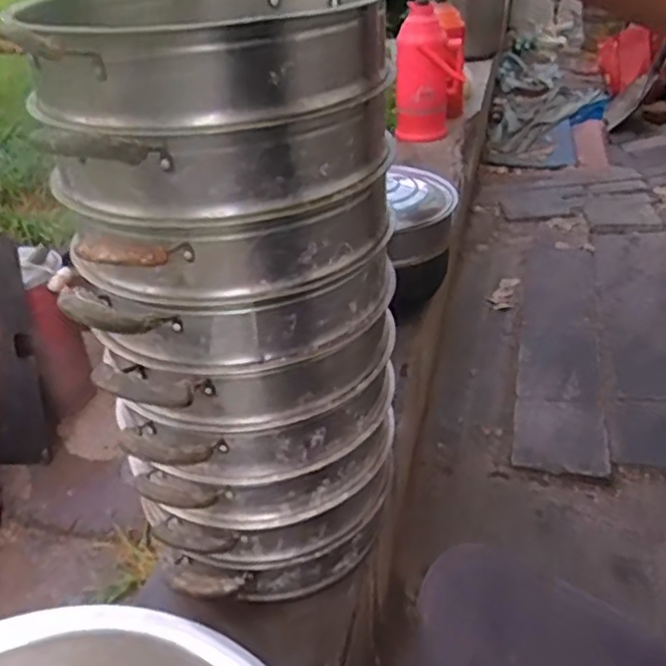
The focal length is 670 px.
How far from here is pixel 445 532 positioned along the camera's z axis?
3.933 ft

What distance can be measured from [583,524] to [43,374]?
0.99 metres

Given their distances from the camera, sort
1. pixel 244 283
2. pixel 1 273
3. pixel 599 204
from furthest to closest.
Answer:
pixel 599 204 → pixel 1 273 → pixel 244 283

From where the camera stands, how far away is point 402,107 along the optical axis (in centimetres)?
215.7

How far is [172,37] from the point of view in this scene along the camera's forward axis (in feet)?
1.41

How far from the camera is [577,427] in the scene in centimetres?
136.4

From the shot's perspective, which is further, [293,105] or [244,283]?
[244,283]

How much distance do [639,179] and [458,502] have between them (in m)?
1.76

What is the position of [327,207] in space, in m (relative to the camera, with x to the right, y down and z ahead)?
(-0.004, -0.098, 0.516)

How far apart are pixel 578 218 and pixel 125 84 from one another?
77.10 inches

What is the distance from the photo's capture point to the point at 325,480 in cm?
68.9

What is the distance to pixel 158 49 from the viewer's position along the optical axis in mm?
444

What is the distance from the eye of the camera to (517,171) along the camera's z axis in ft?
8.84

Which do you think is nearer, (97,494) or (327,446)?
(327,446)

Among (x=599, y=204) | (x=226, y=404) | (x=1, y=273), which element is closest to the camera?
(x=226, y=404)

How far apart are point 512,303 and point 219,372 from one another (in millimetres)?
1365

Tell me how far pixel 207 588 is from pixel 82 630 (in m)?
0.12

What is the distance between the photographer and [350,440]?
684 millimetres

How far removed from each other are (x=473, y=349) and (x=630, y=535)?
580mm

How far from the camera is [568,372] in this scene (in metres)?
1.53

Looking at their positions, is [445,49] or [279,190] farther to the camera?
[445,49]

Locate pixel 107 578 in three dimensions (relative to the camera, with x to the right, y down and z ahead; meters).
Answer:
(-0.326, 0.355, 0.971)

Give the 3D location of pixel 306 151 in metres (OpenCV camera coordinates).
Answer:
(-0.020, -0.136, 0.496)
